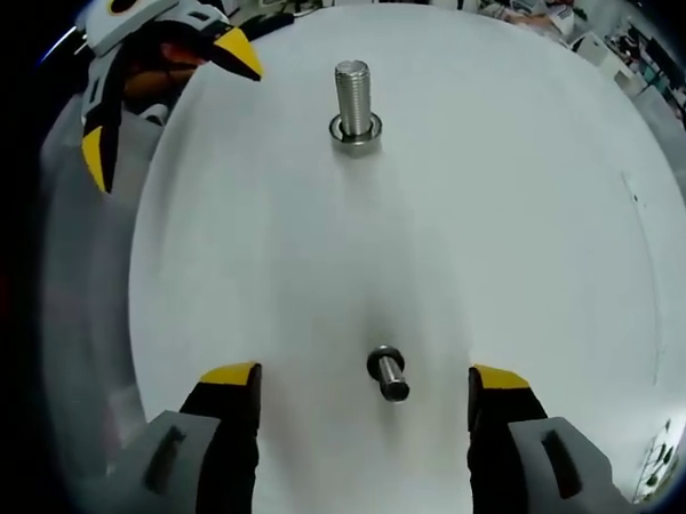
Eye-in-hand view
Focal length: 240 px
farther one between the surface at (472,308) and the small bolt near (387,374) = the surface at (472,308)
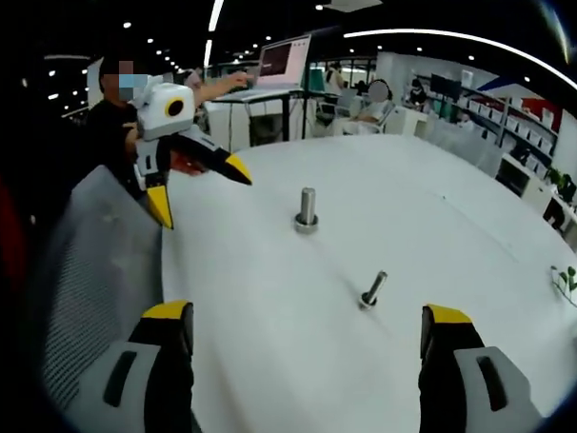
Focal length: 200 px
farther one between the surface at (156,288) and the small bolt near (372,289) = the surface at (156,288)
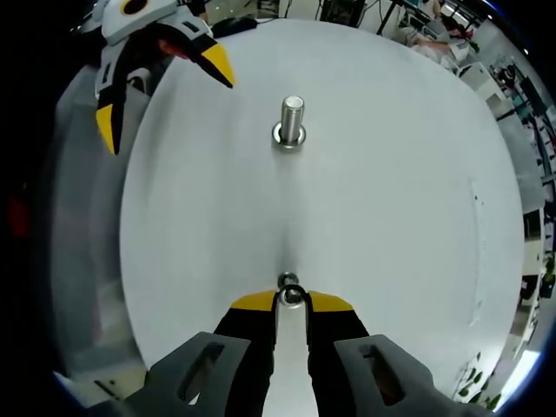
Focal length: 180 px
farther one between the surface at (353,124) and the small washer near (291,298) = the surface at (353,124)
